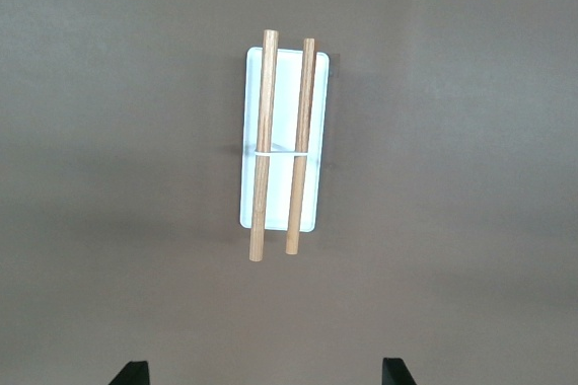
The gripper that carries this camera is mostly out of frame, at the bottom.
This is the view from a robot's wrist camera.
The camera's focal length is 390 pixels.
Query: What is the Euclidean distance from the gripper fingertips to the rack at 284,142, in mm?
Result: 361
